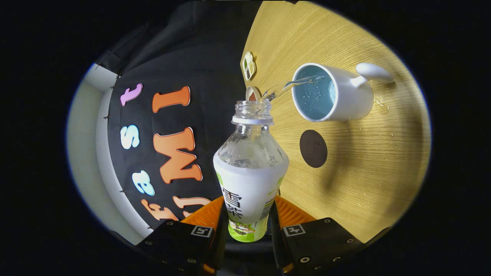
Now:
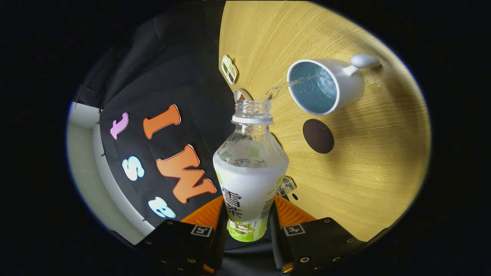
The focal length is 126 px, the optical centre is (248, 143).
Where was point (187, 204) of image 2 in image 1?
[170, 185]
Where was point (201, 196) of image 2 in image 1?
[186, 180]
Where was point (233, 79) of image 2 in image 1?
[249, 76]
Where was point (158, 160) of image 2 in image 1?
[156, 134]
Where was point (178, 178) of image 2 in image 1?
[169, 157]
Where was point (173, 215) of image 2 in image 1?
[152, 193]
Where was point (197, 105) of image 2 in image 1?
[209, 93]
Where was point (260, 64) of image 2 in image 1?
[278, 66]
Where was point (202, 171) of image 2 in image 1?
[194, 156]
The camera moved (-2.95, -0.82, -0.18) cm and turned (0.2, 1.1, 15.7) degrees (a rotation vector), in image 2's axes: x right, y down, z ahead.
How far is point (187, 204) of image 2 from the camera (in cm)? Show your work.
Match in image 1: (170, 185)
Lens distortion: too large to triangulate
Depth by eye ≈ 66.5 cm
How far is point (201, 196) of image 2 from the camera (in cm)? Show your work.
Match in image 1: (186, 180)
Lens distortion: too large to triangulate
Depth by eye ≈ 68.3 cm
